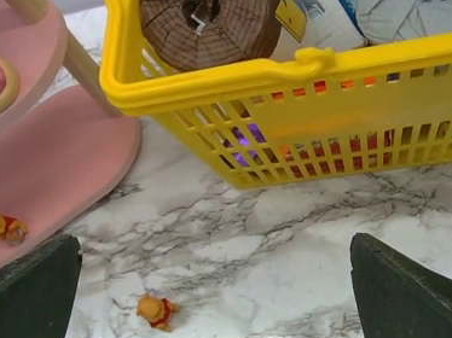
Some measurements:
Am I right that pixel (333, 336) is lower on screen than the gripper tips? yes
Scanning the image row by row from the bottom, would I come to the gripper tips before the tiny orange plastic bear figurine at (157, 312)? no
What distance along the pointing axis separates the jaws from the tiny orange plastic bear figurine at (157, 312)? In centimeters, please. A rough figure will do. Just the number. 12
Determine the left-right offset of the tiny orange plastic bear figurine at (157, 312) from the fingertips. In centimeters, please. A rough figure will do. 7 to the left
